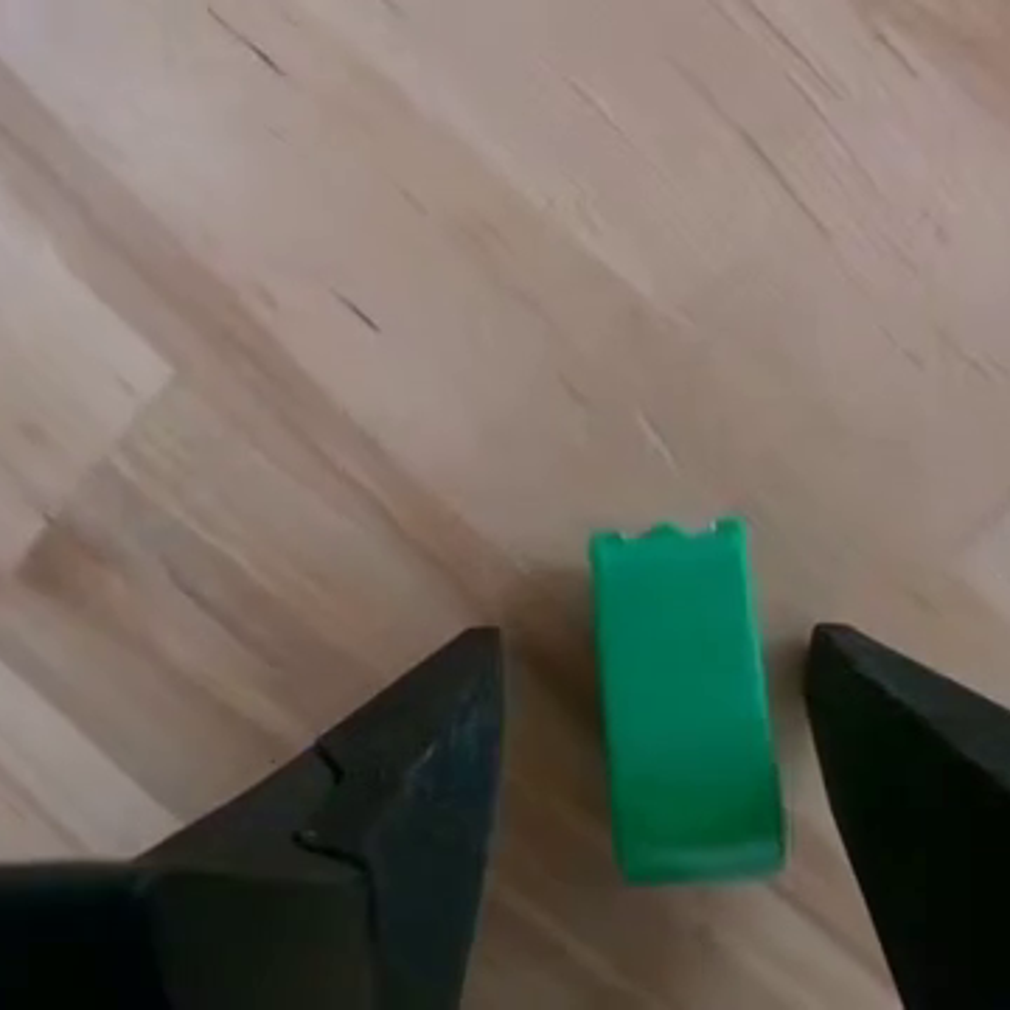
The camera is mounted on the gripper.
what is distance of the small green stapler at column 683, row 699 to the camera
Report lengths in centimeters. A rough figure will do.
It's about 10 cm away.

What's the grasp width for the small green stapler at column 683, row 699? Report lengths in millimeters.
My estimate is 17 mm.

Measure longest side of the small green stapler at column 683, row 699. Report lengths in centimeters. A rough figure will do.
Maybe 4 cm.

